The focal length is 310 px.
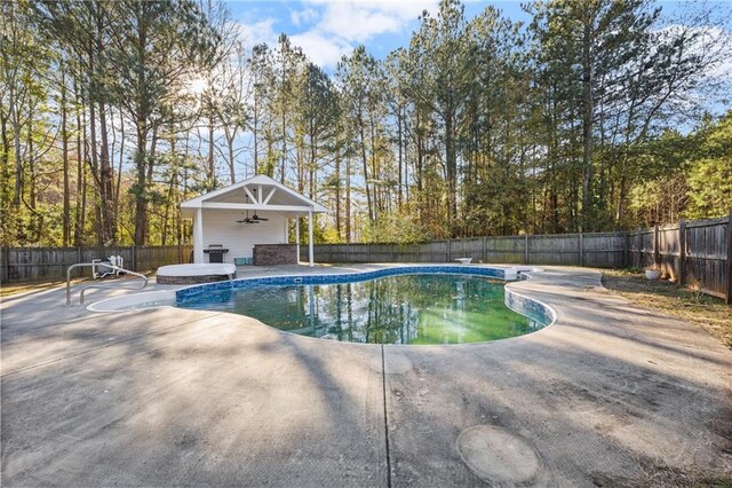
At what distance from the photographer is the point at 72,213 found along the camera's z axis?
599 inches

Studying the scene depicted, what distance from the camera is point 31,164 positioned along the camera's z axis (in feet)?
44.4

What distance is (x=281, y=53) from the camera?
17344mm

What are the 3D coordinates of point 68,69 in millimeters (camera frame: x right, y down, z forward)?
(-11460, -6709, 12031)

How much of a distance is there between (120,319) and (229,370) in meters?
2.88

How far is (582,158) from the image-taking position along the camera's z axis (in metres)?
14.0

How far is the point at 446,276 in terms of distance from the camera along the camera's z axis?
11195 millimetres

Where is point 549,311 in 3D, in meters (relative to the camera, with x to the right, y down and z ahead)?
(2.86, 1.04, 4.87)

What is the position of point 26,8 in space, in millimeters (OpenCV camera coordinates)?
(-11697, -8107, 10789)

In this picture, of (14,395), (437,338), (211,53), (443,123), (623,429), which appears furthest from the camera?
(443,123)

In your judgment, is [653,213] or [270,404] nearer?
[270,404]

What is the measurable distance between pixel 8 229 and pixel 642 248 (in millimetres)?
21145

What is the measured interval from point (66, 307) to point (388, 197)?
1773cm

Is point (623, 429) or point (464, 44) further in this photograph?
point (464, 44)

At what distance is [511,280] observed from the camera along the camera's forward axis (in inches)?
388

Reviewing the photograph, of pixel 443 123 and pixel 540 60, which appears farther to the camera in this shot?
pixel 443 123

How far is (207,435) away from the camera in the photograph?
1827 millimetres

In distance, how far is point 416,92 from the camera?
16109 mm

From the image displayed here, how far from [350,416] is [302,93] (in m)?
18.2

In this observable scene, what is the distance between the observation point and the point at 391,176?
21.4 metres

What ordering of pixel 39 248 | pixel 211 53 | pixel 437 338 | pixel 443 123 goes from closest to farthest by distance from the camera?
pixel 437 338 → pixel 39 248 → pixel 211 53 → pixel 443 123

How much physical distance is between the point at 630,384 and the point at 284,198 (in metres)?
12.8

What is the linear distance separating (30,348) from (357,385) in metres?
3.61
